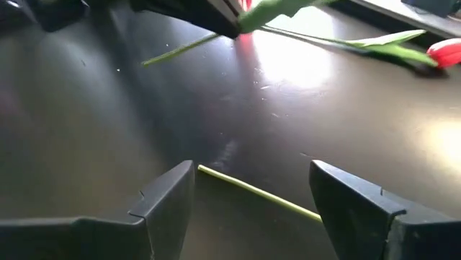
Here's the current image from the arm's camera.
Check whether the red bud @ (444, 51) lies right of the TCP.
yes
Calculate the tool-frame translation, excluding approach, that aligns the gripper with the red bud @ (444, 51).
Move 26.1 cm to the right and 4.6 cm up.
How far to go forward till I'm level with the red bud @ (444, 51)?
22.3 cm in the pointing direction.
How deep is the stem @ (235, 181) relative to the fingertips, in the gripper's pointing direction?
9.1 cm more.
